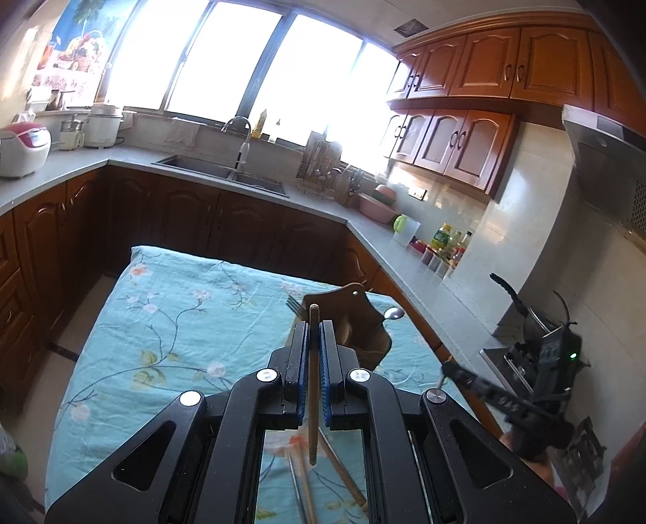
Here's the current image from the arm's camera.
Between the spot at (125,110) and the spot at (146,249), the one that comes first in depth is the spot at (146,249).
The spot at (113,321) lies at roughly 12.5 inches from the camera.
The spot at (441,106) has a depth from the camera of 42.5 inches.
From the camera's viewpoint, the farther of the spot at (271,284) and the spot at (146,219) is the spot at (146,219).
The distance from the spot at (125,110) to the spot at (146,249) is 65.2 inches.
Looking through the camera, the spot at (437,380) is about 19.7 inches away.
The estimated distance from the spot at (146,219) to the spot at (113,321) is 41.0 inches.
